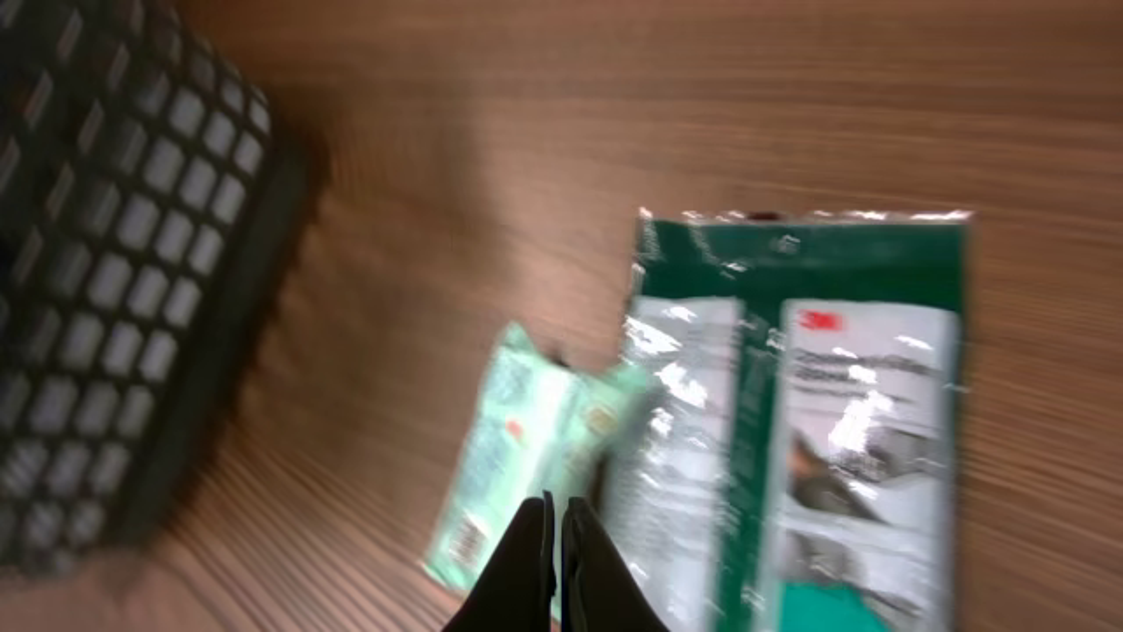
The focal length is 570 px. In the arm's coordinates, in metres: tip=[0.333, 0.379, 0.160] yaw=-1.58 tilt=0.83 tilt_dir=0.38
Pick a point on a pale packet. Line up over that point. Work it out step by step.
Pale packet: at (525, 459)
Going straight down, the gripper lands at: (707, 512)
Gap right in the picture ≈ -0.071 m
Gap up in the picture ≈ 0.021 m
Picture right, in the arm's axes = (cos(yaw), sin(yaw)) = (cos(-1.58), sin(-1.58)) = (-0.009, -1.000)
Picture up, in the arm's axes = (-sin(yaw), cos(yaw)) = (1.000, -0.009)
Move = gap right * picture right + gap up * picture up = -0.071 * (-0.009, -1.000) + 0.021 * (1.000, -0.009) = (0.022, 0.071) m
New position = tip + move = (0.333, 0.379) + (0.022, 0.071) = (0.355, 0.450) m
Distance to move = sqrt(0.022^2 + 0.071^2) = 0.074 m
Lined up before moving (within 0.02 m)? 0.074 >= 0.02, so no
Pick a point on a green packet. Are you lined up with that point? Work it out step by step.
Green packet: at (843, 438)
Going straight down, the gripper lands at: (707, 512)
Gap right in the picture ≈ 0.056 m
Gap up in the picture ≈ 0.028 m
Picture right, in the arm's axes = (cos(yaw), sin(yaw)) = (cos(-1.58), sin(-1.58)) = (-0.009, -1.000)
Picture up, in the arm's axes = (-sin(yaw), cos(yaw)) = (1.000, -0.009)
Move = gap right * picture right + gap up * picture up = 0.056 * (-0.009, -1.000) + 0.028 * (1.000, -0.009) = (0.027, -0.056) m
New position = tip + move = (0.333, 0.379) + (0.027, -0.056) = (0.360, 0.323) m
Distance to move = sqrt(0.027^2 + (-0.056)^2) = 0.062 m
Lined up (within 0.02 m)? 0.062 >= 0.02, so no
